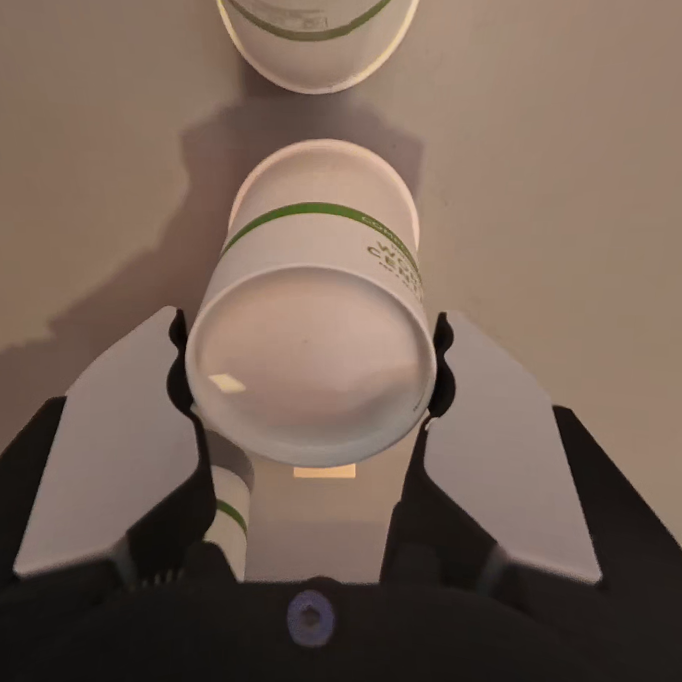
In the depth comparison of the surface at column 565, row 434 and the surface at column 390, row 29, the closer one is the surface at column 565, row 434.
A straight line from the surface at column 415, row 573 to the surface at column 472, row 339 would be 2.7 inches long.
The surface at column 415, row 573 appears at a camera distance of 2.3 inches.
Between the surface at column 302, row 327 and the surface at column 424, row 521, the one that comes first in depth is the surface at column 424, row 521.
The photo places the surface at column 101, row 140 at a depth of 7.7 inches.
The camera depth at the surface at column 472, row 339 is 4.4 inches.
